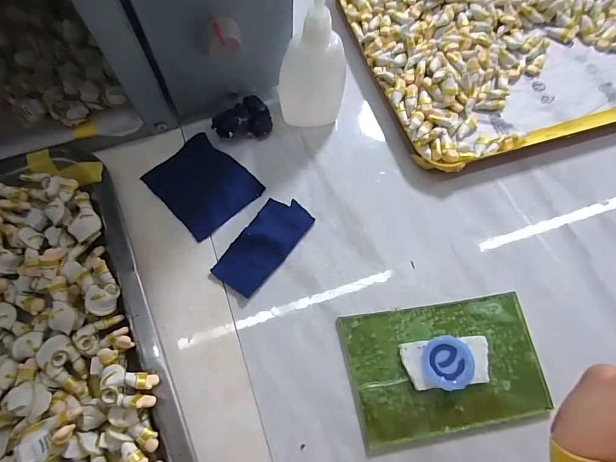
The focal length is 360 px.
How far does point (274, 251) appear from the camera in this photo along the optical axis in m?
0.232

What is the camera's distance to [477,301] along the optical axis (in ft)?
0.742

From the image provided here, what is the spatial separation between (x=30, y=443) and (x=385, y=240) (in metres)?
0.221

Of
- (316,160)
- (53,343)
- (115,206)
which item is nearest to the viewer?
(53,343)

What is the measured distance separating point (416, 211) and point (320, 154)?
0.250ft

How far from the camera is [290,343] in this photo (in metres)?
0.218

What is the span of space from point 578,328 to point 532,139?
0.126 m

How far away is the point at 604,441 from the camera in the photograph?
0.116 meters

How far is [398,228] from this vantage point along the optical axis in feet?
0.797

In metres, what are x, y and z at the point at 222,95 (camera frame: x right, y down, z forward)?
(-0.062, -0.097, 0.256)

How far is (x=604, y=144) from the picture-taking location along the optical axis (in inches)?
10.82

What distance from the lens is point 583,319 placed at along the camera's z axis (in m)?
0.231

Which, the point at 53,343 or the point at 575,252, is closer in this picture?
the point at 53,343

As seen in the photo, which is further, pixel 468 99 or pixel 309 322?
pixel 468 99

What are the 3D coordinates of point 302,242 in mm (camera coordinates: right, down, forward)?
(-5, 8, 240)

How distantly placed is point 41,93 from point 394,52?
0.254 meters

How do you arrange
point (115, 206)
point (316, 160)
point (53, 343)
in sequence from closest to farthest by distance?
point (53, 343)
point (115, 206)
point (316, 160)

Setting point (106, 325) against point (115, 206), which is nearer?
point (106, 325)

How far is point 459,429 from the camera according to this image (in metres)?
0.204

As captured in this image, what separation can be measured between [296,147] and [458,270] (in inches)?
5.31

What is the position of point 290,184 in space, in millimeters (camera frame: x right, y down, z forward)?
(-13, -32, 254)

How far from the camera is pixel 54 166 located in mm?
236

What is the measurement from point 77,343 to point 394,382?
17.9cm
